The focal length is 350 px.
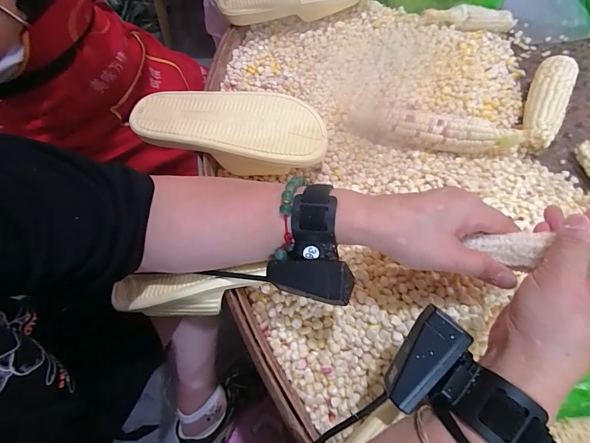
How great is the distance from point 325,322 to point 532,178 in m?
0.344

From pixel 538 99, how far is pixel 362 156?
0.271m

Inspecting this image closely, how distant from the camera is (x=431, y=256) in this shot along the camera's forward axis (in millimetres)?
268

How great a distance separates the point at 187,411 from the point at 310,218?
0.524 metres

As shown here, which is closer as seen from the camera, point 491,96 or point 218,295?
point 218,295

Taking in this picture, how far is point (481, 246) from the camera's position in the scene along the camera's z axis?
0.285 metres

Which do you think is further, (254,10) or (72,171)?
(254,10)

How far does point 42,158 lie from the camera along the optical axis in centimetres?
24.5

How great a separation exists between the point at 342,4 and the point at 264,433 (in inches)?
32.38

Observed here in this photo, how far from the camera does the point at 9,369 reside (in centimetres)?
23.8

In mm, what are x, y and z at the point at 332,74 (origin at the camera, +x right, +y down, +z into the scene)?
(57, -226, 527)

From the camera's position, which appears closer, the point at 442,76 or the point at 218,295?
the point at 218,295

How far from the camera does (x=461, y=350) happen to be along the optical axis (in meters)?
0.236

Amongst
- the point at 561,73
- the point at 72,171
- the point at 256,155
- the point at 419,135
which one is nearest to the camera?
the point at 72,171

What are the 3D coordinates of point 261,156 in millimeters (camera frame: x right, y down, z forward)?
(-40, -77, 408)

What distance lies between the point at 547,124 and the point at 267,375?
0.480 m

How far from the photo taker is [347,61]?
0.538m

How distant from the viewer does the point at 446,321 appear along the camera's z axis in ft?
0.791

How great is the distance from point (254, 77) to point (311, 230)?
0.346m

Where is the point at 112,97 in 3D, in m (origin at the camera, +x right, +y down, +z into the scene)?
(-0.300, -0.204, 0.562)

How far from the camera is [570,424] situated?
295 mm

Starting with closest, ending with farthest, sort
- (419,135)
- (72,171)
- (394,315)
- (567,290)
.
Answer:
(567,290)
(72,171)
(394,315)
(419,135)

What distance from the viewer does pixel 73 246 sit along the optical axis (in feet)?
0.863
